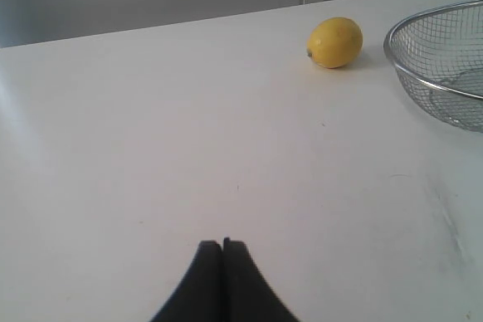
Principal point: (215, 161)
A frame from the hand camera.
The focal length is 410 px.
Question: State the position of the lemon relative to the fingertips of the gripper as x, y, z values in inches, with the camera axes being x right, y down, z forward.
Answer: 5.2, -6.6, 13.5

